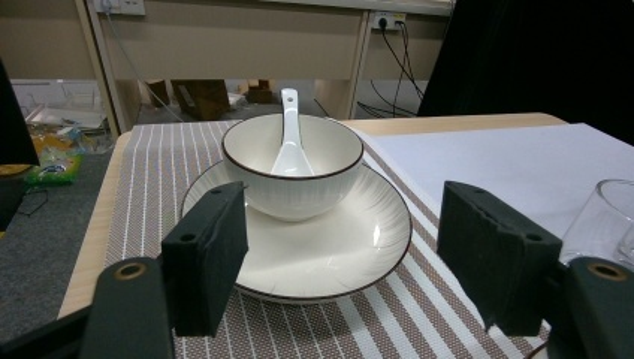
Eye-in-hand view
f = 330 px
i need the depth for the white spoon @ (289,141)
Answer in cm.
=> Approx. 29.8 cm.
Estimate the camera's range to the white bowl @ (299,196). Answer in cm.
=> Approx. 22.9 cm.
Seen from the camera, which is farther off, the saucer @ (337,247) or the spot at pixel (205,323)?
=> The saucer @ (337,247).
Give me the depth of the spot at pixel (42,162). Answer in cm.
=> Approx. 133.9 cm.
So how far away from us is the spot at pixel (356,172) in this picture, in cm?
=> Approx. 24.9 cm.
Find the depth of the spot at pixel (207,163). Answer in cm.
=> Approx. 36.3 cm.
What's the depth of the spot at pixel (150,106) in this frame, in cm?
=> Approx. 196.3 cm.
Camera-to-spot at pixel (326,253) range, in cm?
=> Approx. 25.8 cm.
